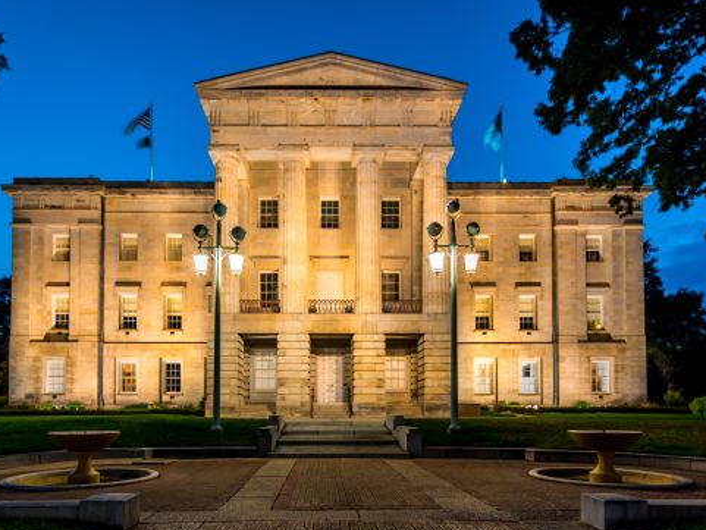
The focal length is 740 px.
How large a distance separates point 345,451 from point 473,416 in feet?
42.7

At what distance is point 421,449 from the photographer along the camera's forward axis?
22.4 metres

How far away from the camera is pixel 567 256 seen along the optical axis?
46501 mm

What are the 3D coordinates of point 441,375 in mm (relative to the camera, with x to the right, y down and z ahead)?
(4536, 5677, 38260)

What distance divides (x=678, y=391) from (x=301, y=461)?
36591mm

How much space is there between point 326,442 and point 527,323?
24645 mm

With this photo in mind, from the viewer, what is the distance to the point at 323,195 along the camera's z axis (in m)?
42.8

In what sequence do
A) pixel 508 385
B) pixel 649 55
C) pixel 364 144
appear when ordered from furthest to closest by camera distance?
1. pixel 508 385
2. pixel 364 144
3. pixel 649 55

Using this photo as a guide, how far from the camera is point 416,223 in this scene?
42.4m

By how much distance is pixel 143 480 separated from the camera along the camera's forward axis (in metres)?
16.5

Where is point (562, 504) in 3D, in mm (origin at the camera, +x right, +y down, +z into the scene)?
(3773, 4303, 13410)

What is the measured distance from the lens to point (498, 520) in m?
11.8

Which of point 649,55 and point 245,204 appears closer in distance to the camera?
point 649,55

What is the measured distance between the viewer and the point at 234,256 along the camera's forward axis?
83.5 ft

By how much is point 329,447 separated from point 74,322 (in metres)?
26.8

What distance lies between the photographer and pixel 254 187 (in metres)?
42.5

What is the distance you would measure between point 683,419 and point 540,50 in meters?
24.9

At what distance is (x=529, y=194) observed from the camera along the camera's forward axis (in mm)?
46795

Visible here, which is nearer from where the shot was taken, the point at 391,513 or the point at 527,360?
the point at 391,513

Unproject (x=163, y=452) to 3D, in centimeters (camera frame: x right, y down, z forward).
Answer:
(-568, 563, 2202)

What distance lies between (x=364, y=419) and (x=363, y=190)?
1193cm

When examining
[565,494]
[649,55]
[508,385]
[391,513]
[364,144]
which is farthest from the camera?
[508,385]

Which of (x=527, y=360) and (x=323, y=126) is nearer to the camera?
(x=323, y=126)
